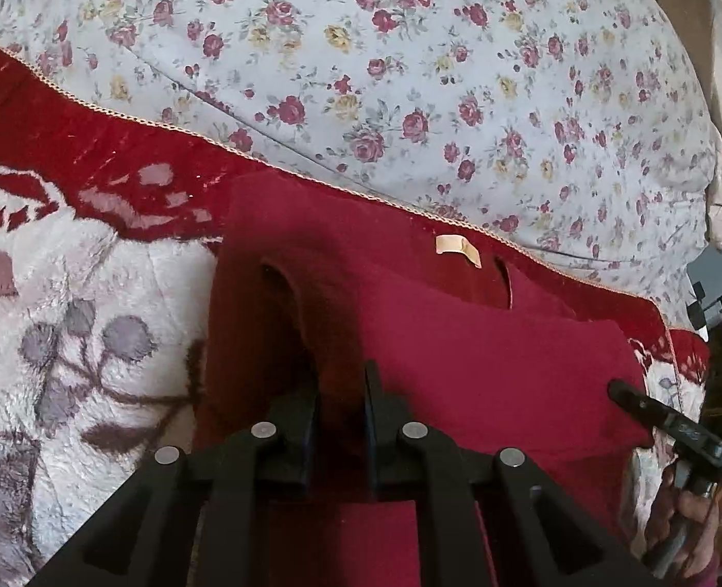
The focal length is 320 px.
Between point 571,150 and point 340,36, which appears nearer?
point 340,36

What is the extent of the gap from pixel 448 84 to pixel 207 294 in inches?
10.44

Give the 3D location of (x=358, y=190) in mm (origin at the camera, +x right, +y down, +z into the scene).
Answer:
(-2, -97, 287)

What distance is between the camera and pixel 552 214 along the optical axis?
1.072ft

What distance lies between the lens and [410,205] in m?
0.306

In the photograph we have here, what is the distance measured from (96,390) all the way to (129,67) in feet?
0.893

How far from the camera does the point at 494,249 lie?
0.321 meters

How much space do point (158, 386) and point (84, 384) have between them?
1.52 inches

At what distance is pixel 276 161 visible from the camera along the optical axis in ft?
0.852

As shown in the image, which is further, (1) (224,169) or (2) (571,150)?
(2) (571,150)

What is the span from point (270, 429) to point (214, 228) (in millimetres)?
146

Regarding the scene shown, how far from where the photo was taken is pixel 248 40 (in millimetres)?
189

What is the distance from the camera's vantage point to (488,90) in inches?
9.65

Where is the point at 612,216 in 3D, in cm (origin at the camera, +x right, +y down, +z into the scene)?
(37.5, -11.1, 34.9)

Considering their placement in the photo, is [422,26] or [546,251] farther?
[546,251]

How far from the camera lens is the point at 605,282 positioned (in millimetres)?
415

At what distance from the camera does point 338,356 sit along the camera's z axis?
117mm
